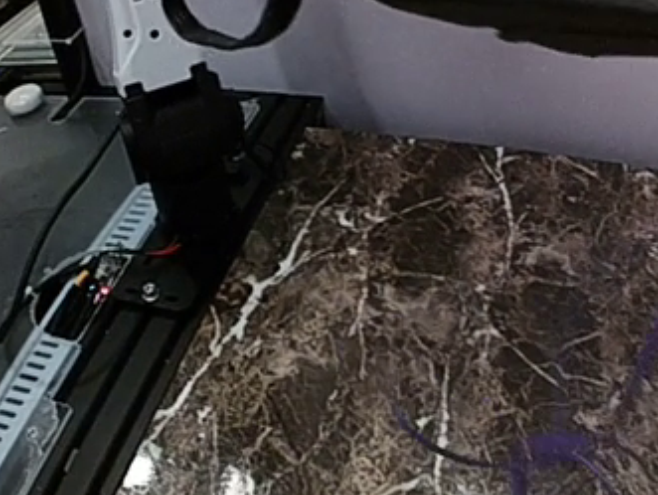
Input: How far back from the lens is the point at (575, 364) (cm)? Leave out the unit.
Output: 44
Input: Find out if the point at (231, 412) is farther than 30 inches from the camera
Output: no
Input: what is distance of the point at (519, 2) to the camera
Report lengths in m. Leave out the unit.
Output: 0.07
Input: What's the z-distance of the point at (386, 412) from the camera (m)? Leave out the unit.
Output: 0.42
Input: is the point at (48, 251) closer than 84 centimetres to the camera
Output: yes
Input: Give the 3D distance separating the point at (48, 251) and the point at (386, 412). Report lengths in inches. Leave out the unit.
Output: 13
